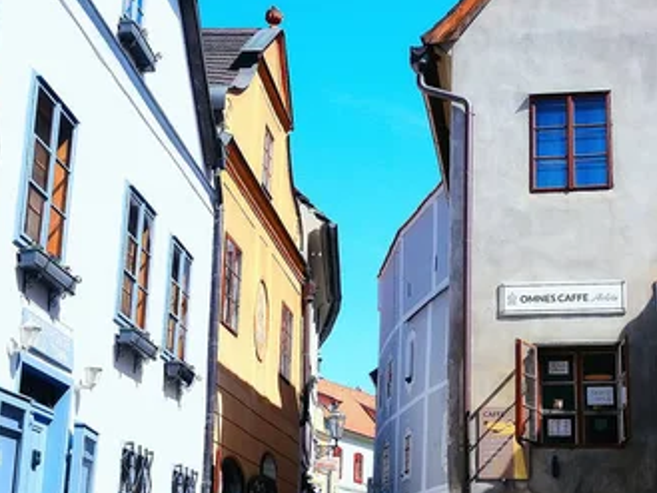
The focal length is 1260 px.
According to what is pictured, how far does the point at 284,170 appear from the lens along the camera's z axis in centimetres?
2251

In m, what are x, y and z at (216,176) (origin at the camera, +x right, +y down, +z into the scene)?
(-1.54, -0.96, 17.42)

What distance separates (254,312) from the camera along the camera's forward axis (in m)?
19.8

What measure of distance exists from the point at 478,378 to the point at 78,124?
563 cm

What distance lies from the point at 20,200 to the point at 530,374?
264 inches

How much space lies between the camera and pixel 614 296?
48.3 ft

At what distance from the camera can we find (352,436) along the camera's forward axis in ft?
225

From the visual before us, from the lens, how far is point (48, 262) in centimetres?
1050

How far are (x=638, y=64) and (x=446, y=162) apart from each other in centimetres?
503

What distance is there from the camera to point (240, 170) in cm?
1886

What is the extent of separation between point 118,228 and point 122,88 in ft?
5.05

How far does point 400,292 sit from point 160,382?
26855 mm

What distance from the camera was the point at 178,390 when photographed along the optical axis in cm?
1554

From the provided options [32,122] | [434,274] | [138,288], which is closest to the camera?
[32,122]

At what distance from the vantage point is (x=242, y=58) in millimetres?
19486

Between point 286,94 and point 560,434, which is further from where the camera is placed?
point 286,94

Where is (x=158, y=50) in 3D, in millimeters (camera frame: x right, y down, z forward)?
(-2015, -2320, 15085)

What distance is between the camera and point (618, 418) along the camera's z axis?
14378 millimetres

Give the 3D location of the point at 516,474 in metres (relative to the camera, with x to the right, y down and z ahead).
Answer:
(2.15, 2.60, 14.28)

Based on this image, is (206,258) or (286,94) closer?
(206,258)

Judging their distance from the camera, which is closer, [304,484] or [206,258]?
[206,258]

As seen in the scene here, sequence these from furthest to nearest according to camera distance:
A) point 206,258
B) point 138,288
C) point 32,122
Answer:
point 206,258
point 138,288
point 32,122

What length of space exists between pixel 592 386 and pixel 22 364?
7.02 metres
